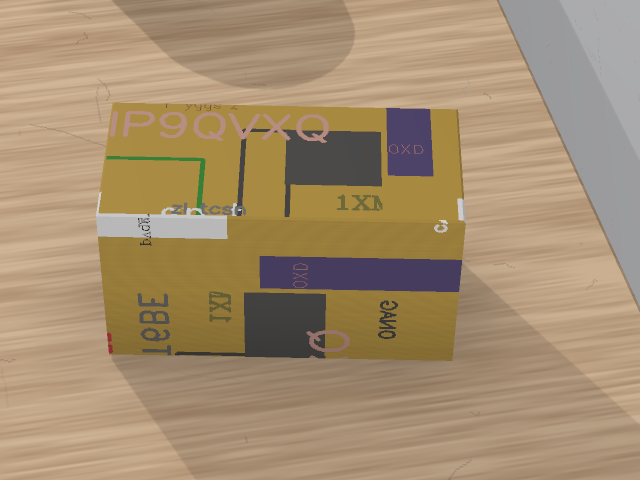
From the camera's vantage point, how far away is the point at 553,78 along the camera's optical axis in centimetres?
93.2

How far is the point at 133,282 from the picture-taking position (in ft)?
2.127

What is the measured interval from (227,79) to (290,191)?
0.169 m

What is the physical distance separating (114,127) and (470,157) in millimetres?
170

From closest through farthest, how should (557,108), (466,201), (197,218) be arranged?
1. (197,218)
2. (466,201)
3. (557,108)

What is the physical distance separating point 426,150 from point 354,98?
0.138 m

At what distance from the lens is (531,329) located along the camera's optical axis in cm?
68.8

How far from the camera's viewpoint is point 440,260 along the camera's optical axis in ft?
2.097

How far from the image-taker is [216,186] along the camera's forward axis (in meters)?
0.637

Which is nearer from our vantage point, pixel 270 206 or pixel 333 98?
pixel 270 206

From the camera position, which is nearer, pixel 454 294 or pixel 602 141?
pixel 454 294

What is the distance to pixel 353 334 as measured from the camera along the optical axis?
66.6 cm

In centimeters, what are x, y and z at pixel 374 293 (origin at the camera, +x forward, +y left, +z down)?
(65.1, -1.9, 1.9)

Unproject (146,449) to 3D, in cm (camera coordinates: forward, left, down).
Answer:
(64.3, 6.1, 7.4)

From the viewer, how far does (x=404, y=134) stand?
659 millimetres

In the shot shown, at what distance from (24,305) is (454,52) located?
0.235 m

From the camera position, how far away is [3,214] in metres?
0.730
